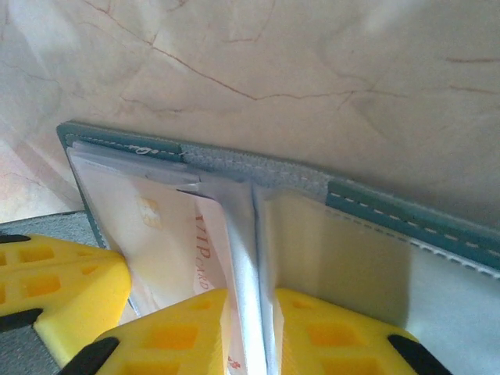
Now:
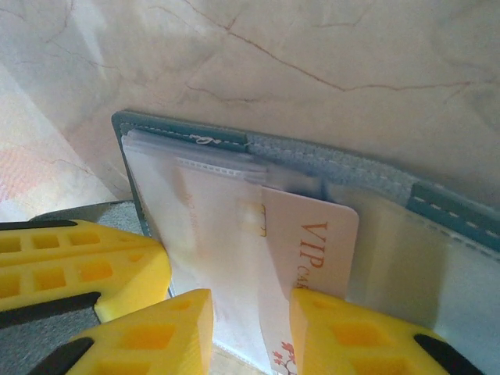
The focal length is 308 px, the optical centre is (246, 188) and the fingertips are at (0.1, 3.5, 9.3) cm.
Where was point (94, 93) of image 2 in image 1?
[38, 106]
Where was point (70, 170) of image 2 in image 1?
[22, 183]
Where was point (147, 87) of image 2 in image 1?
[85, 99]
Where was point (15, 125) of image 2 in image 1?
out of view
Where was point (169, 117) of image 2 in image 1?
[109, 128]
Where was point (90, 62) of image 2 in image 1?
[30, 76]
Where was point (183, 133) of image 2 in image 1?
[124, 144]
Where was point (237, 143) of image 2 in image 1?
[173, 153]
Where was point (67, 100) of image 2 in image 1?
[12, 113]
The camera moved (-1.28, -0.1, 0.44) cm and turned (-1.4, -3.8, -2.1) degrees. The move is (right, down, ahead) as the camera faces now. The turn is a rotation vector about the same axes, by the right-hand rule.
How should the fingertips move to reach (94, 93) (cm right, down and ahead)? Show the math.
Same point in image 1: (38, 106)
Lens distortion: small
Corrected for the turn = (38, 106) rotated by (1.4, 3.8, 2.1) degrees = (68, 94)
Disparity in x = 68 - 94 = -26 px
Pixels from centre = 68 - 246 = -178 px
Depth = (focal length * move right - pixels from centre * move ahead) / disparity = (308 * (-1.28) - (-178) * 0.44) / (-26) = (-394.24 - (-78.32)) / (-26) = -315.92 / (-26) = 12.2 cm
Right of the camera = (x - centre x) * depth / focal length = (94 - 246) * 12.2 / 308 = -6.0 cm
Down from the camera = (y - centre y) * depth / focal length = (93 - 188) * 12.2 / 308 = -3.8 cm
Offset = (right, down, depth) - fingertips = (-6.0, -3.8, 12.2) - (0.1, 3.5, 9.3) = (-6.1, -7.3, 2.9) cm
Would closing now pinch that exact spot? no
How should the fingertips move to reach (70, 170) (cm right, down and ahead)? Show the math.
Same point in image 1: (22, 183)
Lens distortion: small
Corrected for the turn = (22, 183) rotated by (1.4, 3.8, 2.1) degrees = (52, 168)
Disparity in x = 52 - 70 = -18 px
Pixels from centre = 52 - 246 = -194 px
Depth = (focal length * move right - pixels from centre * move ahead) / disparity = (308 * (-1.28) - (-194) * 0.44) / (-18) = (-394.24 - (-85.36)) / (-18) = -308.88 / (-18) = 17.2 cm
Right of the camera = (x - centre x) * depth / focal length = (70 - 246) * 17.2 / 308 = -9.8 cm
Down from the camera = (y - centre y) * depth / focal length = (170 - 188) * 17.2 / 308 = -1.0 cm
Offset = (right, down, depth) - fingertips = (-9.8, -1.0, 17.2) - (0.1, 3.5, 9.3) = (-9.9, -4.5, 7.9) cm
Would closing now pinch that exact spot? no
